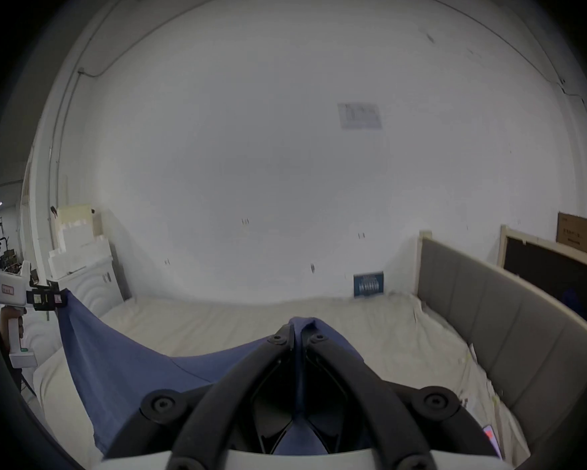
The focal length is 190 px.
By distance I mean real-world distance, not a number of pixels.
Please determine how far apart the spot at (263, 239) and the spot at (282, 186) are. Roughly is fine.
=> 0.30 metres.
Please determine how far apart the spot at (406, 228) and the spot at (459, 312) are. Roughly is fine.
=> 0.55 metres.
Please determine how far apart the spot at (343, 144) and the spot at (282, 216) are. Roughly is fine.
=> 0.49 metres.
